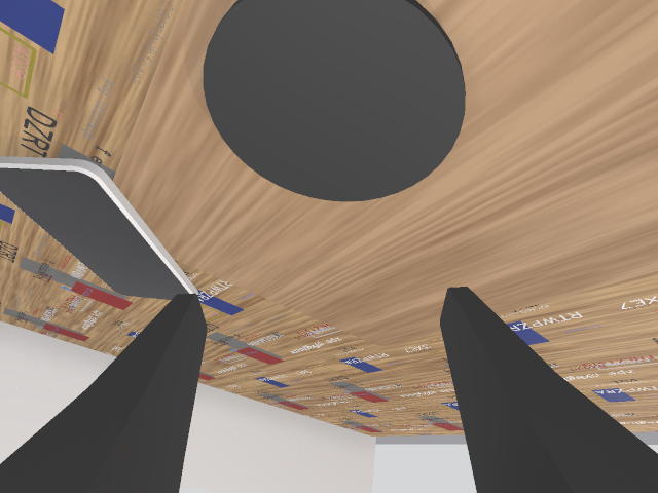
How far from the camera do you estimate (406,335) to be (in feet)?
1.101

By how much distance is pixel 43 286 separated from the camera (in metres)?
0.365

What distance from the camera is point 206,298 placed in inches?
13.15

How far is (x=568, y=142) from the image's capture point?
0.153 metres

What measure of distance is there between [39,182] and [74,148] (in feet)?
0.115

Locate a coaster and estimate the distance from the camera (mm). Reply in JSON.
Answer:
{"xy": [335, 93], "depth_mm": 146}

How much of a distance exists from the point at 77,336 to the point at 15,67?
0.420 meters

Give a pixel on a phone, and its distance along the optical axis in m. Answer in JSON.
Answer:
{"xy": [94, 224], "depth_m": 0.243}

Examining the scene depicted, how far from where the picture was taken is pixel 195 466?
1.870 feet

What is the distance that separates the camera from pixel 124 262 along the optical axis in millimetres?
281

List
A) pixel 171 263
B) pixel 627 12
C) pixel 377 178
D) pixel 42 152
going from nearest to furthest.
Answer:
pixel 627 12 < pixel 377 178 < pixel 42 152 < pixel 171 263

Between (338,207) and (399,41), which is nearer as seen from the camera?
(399,41)

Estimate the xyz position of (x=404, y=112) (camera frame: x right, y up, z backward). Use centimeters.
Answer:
(2.8, 5.0, -14.8)

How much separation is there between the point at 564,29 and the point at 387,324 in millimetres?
240

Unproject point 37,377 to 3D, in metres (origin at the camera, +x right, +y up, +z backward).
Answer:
(-0.359, -0.161, -0.490)

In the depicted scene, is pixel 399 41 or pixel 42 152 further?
pixel 42 152

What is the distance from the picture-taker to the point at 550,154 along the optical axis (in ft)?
0.523

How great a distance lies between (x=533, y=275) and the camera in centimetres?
23.3

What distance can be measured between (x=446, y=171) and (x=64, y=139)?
18.4 centimetres
